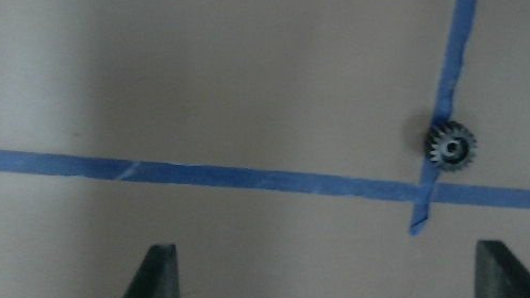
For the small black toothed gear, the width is 0.02 meters.
